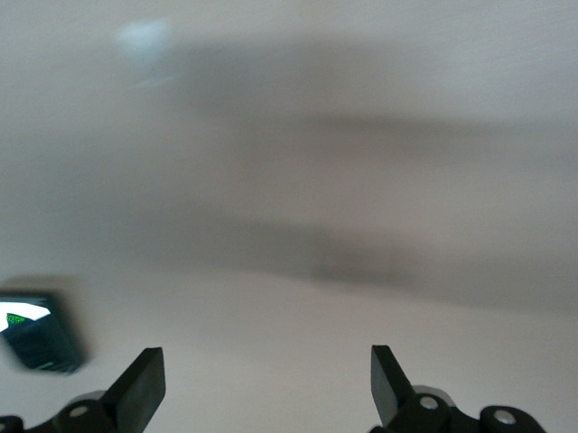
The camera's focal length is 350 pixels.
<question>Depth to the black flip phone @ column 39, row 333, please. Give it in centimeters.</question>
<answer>30</answer>
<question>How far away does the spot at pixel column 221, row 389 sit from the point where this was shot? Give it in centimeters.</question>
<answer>30</answer>
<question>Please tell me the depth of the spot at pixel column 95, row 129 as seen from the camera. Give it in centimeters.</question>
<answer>22</answer>
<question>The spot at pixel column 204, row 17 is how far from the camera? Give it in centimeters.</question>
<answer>17</answer>
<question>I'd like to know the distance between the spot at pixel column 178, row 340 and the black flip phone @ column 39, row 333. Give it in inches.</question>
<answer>5</answer>
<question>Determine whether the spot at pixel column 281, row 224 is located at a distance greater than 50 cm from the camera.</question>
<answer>no</answer>
